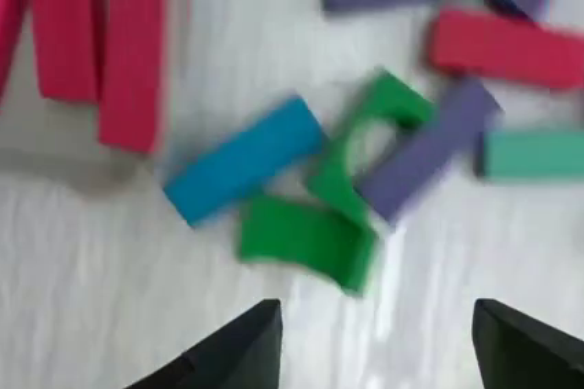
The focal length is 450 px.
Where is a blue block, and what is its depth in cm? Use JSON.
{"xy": [243, 158], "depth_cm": 20.3}
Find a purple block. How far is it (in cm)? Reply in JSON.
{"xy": [429, 149], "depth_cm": 21.0}
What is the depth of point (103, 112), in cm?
19.0
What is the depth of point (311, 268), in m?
0.222
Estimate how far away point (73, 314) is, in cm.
22.8
